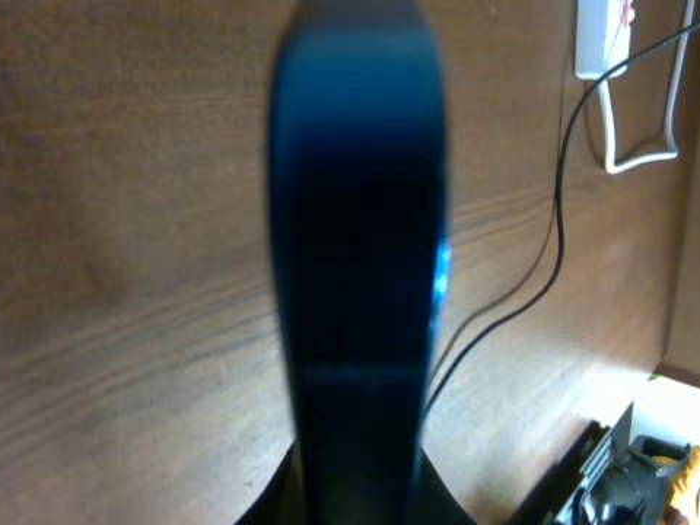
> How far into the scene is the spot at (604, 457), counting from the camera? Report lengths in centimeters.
Around 59.6 cm.
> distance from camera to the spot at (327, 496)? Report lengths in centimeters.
6.1 cm.
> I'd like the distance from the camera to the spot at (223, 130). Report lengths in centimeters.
Maybe 19.2 cm.
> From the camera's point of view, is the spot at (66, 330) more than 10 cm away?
Yes
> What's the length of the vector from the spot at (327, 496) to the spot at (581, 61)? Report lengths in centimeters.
roughly 42.7 cm
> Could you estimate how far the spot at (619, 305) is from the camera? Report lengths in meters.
Its depth is about 0.589 m.
